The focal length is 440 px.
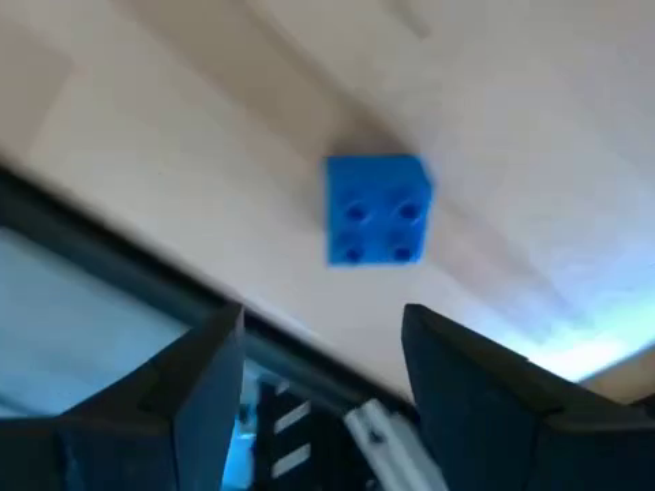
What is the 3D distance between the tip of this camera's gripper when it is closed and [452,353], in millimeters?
32

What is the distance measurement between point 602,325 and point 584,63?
126 mm

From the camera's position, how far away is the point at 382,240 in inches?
5.90

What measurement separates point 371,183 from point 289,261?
0.194 feet

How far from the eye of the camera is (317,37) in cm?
13.0

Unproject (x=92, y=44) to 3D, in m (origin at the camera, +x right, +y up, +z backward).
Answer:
(-0.072, 0.062, -0.128)

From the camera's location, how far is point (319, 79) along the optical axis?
138 millimetres

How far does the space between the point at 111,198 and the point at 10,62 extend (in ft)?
0.178

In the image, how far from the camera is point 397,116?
14.6 cm

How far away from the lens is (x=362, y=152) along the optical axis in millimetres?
154

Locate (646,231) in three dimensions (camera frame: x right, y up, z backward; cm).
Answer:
(12.1, 0.5, -17.8)

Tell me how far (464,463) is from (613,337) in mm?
169

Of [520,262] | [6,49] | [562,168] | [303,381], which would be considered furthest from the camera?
[303,381]

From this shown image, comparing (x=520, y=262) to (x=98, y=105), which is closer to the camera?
(x=98, y=105)

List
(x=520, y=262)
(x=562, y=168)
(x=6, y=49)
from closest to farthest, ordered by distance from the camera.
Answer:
(x=6, y=49) → (x=562, y=168) → (x=520, y=262)

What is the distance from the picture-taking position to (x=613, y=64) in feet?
0.454

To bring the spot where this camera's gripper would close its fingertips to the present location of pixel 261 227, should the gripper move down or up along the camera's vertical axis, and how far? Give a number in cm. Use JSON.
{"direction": "up", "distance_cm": 2.6}

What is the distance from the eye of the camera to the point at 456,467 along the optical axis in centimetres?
8.9

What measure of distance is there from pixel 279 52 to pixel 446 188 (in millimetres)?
76

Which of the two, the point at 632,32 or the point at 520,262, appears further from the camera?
the point at 520,262

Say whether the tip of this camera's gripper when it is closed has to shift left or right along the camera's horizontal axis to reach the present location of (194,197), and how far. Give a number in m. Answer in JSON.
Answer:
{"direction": "left", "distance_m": 0.051}

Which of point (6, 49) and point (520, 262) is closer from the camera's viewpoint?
point (6, 49)

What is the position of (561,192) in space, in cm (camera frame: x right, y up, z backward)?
(8.4, 1.9, -16.6)

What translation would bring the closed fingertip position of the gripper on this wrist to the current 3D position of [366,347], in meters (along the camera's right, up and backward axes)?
(0.018, -0.032, -0.111)

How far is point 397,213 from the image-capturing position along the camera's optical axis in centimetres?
14.4

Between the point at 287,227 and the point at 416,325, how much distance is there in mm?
81

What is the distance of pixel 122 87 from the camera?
0.450ft
